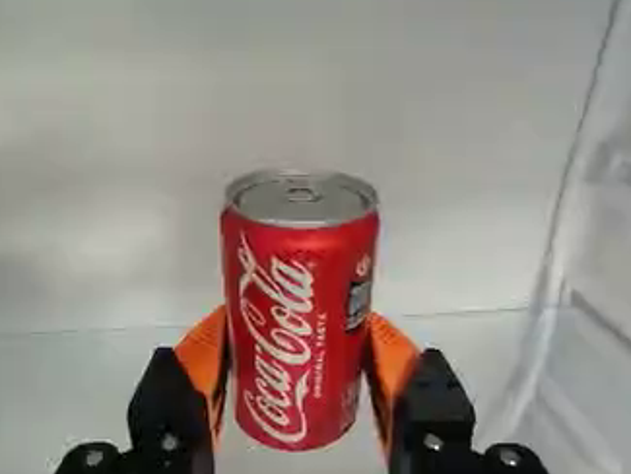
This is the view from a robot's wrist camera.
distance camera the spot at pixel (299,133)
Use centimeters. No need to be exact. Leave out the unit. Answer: 25
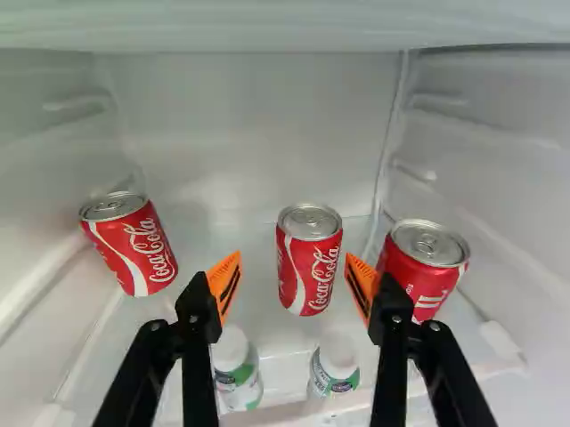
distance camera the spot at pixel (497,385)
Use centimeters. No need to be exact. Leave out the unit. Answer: 20
